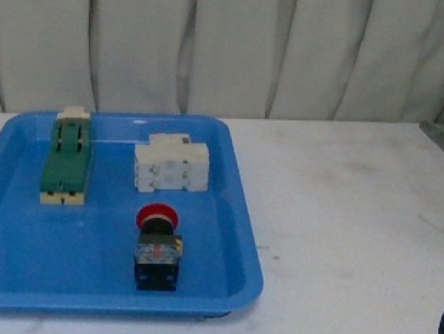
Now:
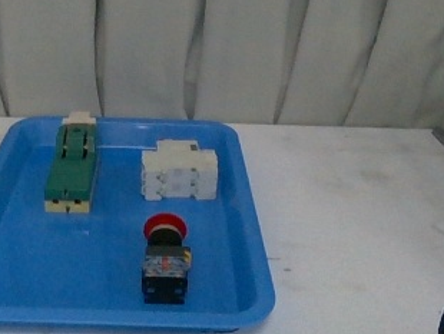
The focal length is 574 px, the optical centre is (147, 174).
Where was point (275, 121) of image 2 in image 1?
[266, 115]
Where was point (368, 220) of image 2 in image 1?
[356, 210]
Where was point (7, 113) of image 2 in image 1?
[3, 109]
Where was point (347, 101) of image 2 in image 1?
[336, 96]
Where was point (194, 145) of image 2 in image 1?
[186, 138]
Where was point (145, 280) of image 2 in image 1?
[137, 267]
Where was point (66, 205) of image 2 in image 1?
[61, 197]
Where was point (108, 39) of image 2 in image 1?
[101, 36]
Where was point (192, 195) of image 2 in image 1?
[184, 187]
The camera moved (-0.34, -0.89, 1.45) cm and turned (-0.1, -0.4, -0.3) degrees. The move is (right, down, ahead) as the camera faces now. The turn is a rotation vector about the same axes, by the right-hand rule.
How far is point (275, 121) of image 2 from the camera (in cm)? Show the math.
Same point in image 1: (266, 115)
Lens distortion: small
With the camera's turn undone = (266, 115) rotated by (0.1, 0.4, 0.3) degrees = (271, 115)
Parallax in y = 115 - 121 = -6 px, too small to triangulate
Estimated depth: about 72.4 cm
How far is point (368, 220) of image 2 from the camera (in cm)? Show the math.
Same point in image 1: (356, 210)
Lens distortion: small
With the camera's turn undone = (356, 210) rotated by (0.1, 0.4, 0.3) degrees = (360, 210)
Parallax in y = 210 - 220 = -10 px
Pixels from centre = 210 - 174 = 36 px
Depth = (focal length * move down - pixels from centre * move ahead) / parallax = (574 * (-0.89) - 36 * 1.45) / (-10) = (-510.86 - 52.2) / (-10) = -563.06 / (-10) = 56.3 cm
